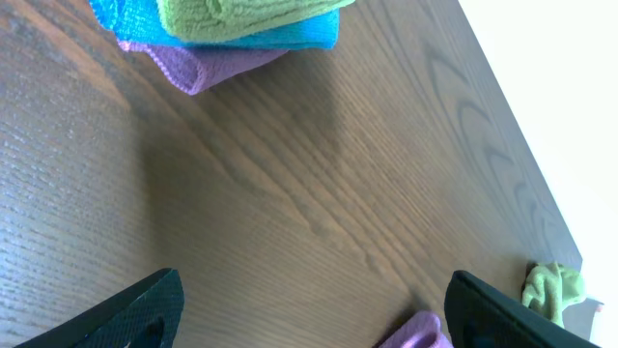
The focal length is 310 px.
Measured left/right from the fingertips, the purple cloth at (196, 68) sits 66 mm left.
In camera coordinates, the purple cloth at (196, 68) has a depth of 180 mm.
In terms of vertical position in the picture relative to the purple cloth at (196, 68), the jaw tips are further down.
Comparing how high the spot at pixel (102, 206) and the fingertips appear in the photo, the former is higher.
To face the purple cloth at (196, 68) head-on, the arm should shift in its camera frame up.
